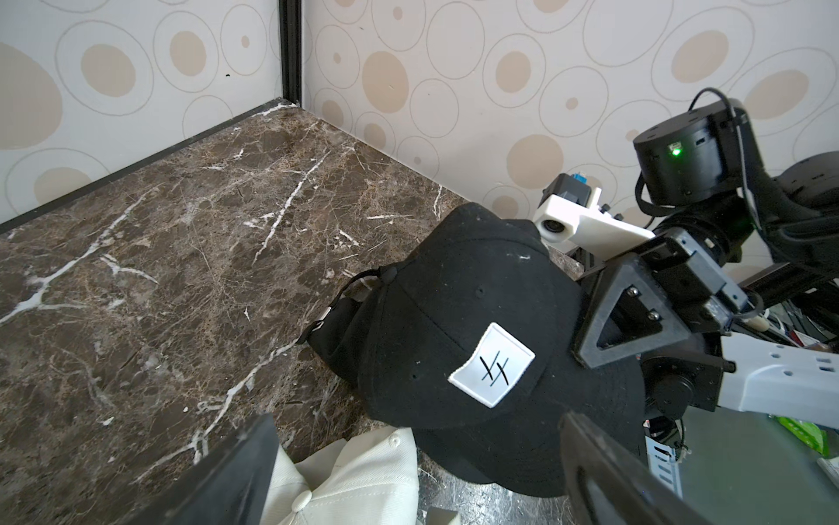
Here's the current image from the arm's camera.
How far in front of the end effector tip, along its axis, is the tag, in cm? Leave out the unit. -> 8.6
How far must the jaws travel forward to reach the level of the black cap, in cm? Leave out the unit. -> 11.0
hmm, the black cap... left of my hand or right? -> right
